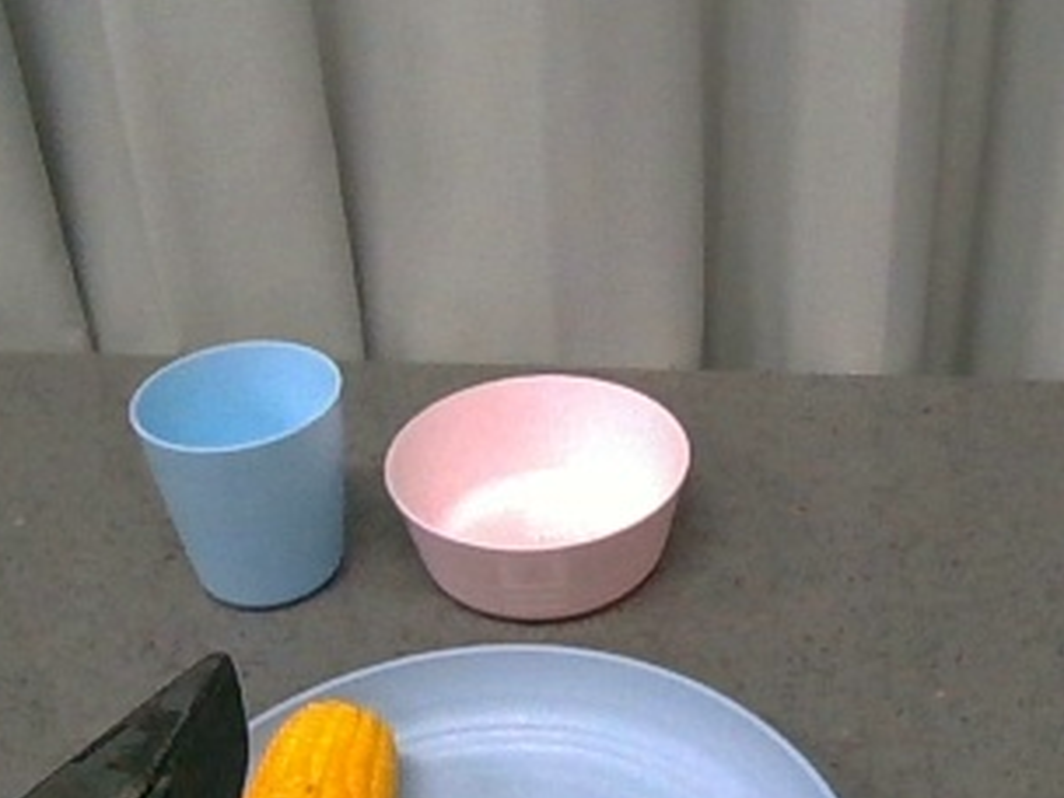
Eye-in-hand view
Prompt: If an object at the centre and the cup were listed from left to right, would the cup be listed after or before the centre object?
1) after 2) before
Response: 2

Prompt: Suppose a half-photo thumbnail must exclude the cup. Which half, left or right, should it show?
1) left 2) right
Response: 2

